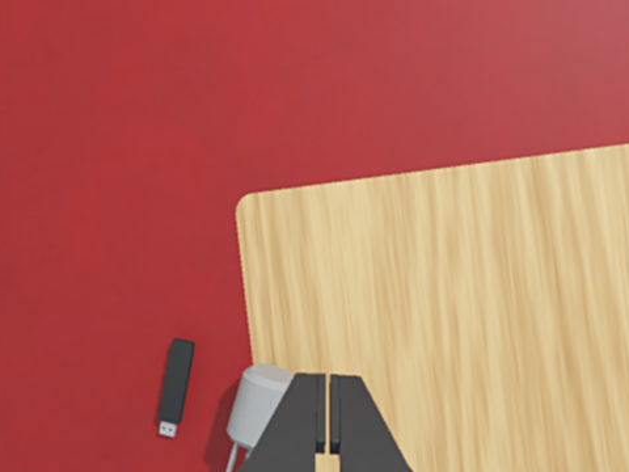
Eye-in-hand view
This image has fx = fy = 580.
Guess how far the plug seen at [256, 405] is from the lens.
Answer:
26.0 cm.
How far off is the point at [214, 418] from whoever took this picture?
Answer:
29.5 cm.
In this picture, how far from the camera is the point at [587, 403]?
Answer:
27.0 cm.
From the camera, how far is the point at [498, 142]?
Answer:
27.5 cm.
